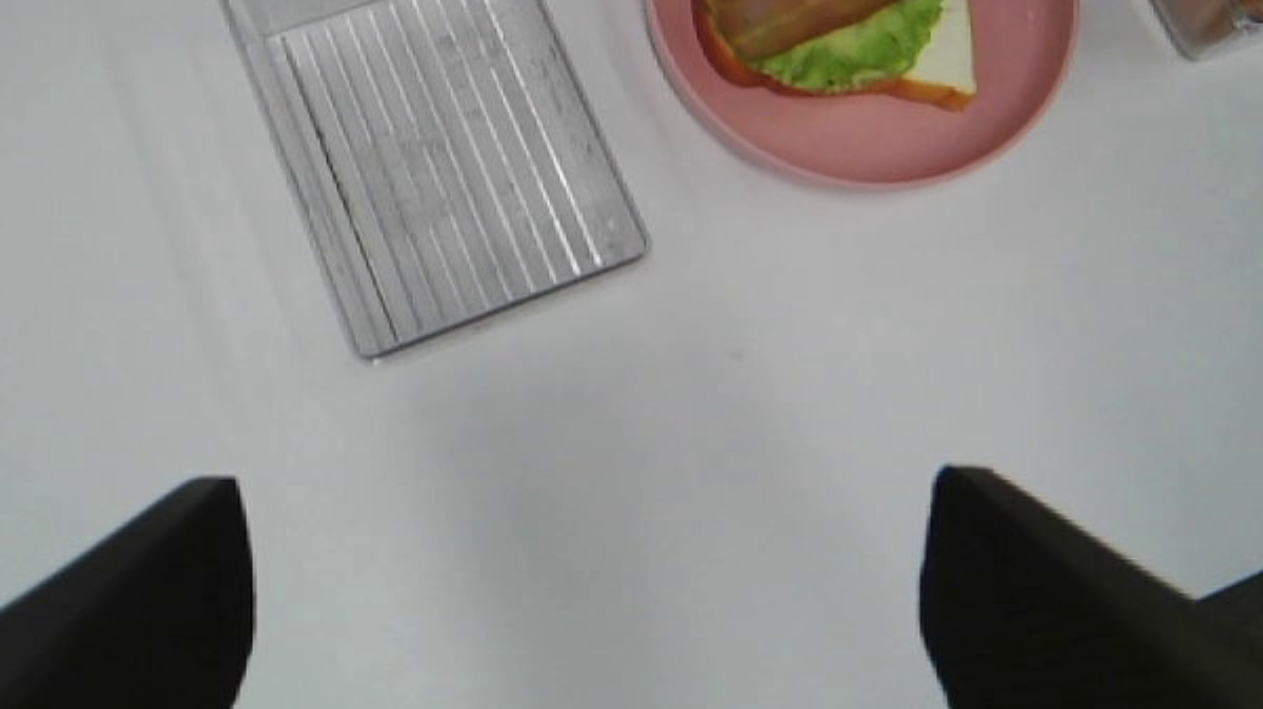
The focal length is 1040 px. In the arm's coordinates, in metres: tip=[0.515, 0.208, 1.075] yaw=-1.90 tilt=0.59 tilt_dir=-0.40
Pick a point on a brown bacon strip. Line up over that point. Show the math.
Brown bacon strip: pixel (773, 7)
Spot straight below the gripper: (529, 517)
Offset right in the image ≈ 0.110 m
Offset up in the image ≈ 0.236 m
Image right, in the arm's axes = (cos(yaw), sin(yaw)) = (cos(-1.90), sin(-1.90)) = (-0.323, -0.946)
Image up, in the arm's axes = (-sin(yaw), cos(yaw)) = (0.946, -0.323)
Move = offset right * image right + offset up * image up = 0.110 * (-0.323, -0.946) + 0.236 * (0.946, -0.323) = (0.188, -0.180) m
New position = tip + move = (0.515, 0.208) + (0.188, -0.180) = (0.703, 0.028) m
Distance to move = sqrt(0.188^2 + (-0.180)^2) = 0.260 m
Lined up before the move (within 0.02 m)? 0.260 >= 0.02, so no
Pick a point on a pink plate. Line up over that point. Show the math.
Pink plate: pixel (864, 139)
Spot straight below the gripper: (529, 517)
Offset right in the image ≈ 0.158 m
Offset up in the image ≈ 0.180 m
Image right, in the arm's axes = (cos(yaw), sin(yaw)) = (cos(-1.90), sin(-1.90)) = (-0.323, -0.946)
Image up, in the arm's axes = (-sin(yaw), cos(yaw)) = (0.946, -0.323)
Move = offset right * image right + offset up * image up = 0.158 * (-0.323, -0.946) + 0.180 * (0.946, -0.323) = (0.119, -0.208) m
New position = tip + move = (0.515, 0.208) + (0.119, -0.208) = (0.634, 0.000) m
Distance to move = sqrt(0.119^2 + (-0.208)^2) = 0.240 m
Lined up before the move (within 0.02 m)? 0.240 >= 0.02, so no
